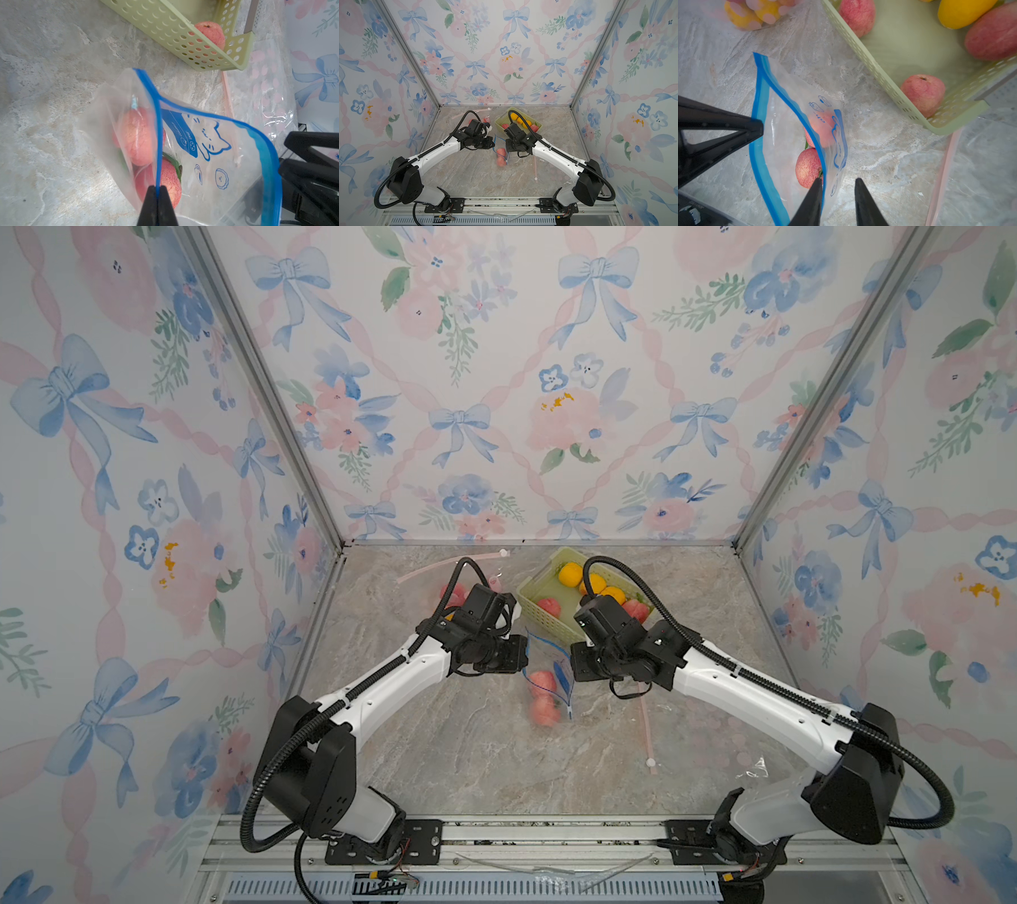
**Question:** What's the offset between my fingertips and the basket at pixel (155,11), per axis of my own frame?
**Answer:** That's 3 mm left, 96 mm up and 141 mm forward.

